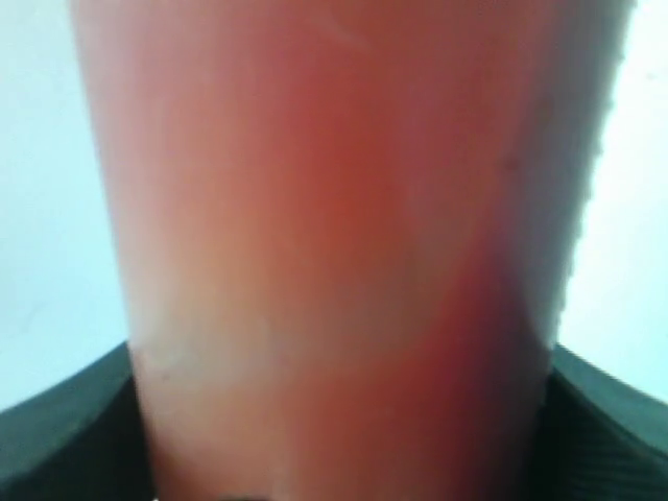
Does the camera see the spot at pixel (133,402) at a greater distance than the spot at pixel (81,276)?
no
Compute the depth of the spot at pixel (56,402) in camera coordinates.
About 7.5cm from the camera.
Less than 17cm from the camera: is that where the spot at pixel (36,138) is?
no
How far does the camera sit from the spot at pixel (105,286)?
The depth is 34.7cm.
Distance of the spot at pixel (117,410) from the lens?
The depth is 7.8cm.
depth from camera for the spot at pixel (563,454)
About 8.2cm.
